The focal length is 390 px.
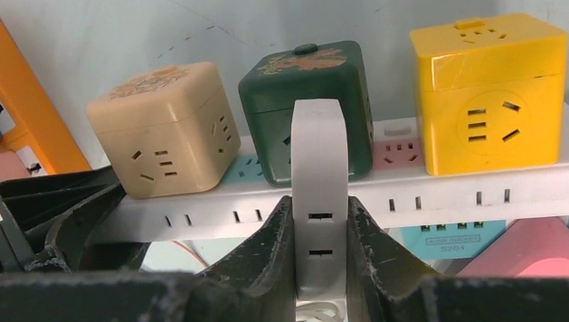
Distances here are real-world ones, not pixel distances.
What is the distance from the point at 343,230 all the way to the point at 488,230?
14.6 cm

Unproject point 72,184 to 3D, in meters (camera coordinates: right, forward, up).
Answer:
(-0.125, 0.243, -0.014)

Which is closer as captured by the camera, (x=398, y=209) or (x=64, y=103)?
(x=398, y=209)

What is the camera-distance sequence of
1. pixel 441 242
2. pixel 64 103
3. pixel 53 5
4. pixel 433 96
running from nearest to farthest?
pixel 433 96, pixel 441 242, pixel 53 5, pixel 64 103

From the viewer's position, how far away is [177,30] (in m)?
0.29

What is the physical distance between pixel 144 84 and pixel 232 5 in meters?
0.09

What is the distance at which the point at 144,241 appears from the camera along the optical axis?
243mm

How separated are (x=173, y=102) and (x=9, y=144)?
0.19 m

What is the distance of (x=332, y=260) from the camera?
12.5 cm

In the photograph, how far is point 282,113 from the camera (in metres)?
0.18

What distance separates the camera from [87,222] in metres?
0.20

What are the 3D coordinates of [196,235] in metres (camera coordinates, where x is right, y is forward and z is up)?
(-0.050, 0.231, -0.043)

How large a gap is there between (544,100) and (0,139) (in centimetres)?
36.1

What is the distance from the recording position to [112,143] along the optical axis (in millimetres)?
212

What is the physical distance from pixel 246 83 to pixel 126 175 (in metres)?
0.09

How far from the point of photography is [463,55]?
153 mm

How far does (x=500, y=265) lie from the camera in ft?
0.70

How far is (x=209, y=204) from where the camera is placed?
0.714 ft

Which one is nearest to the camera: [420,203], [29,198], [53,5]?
[420,203]

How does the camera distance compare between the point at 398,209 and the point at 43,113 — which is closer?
the point at 398,209

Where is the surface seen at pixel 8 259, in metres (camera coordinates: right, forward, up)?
(-0.103, 0.157, -0.037)

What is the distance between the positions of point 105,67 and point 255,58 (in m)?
0.12

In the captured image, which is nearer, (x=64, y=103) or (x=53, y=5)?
(x=53, y=5)
